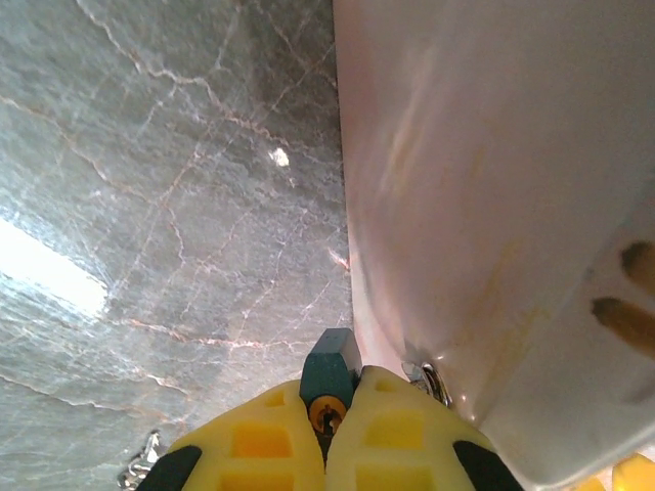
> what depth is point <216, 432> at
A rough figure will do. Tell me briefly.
7 centimeters, roughly.
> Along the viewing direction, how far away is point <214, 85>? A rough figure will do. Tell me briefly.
Somewhere near 9 centimeters.
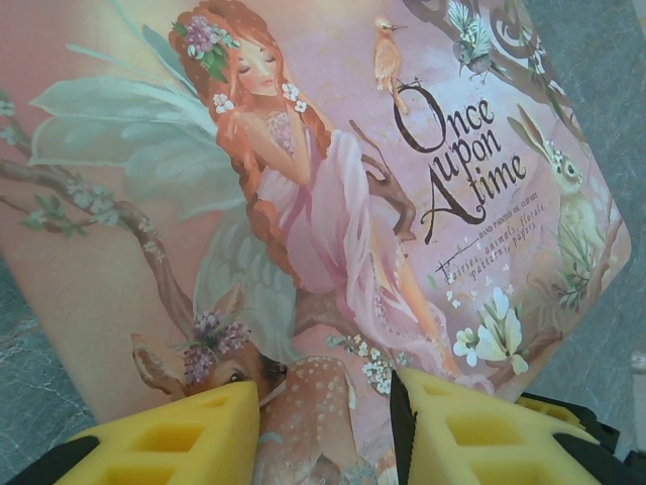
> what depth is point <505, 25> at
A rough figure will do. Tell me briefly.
18 centimeters, roughly.
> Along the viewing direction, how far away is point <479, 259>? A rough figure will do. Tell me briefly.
Somewhere near 15 centimeters.
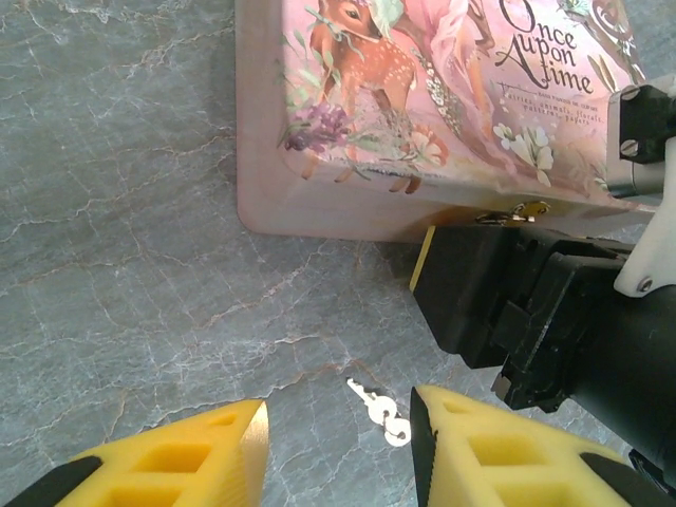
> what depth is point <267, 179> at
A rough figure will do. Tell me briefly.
17 centimeters, roughly.
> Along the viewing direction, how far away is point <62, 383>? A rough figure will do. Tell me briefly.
Somewhere near 16 centimeters.
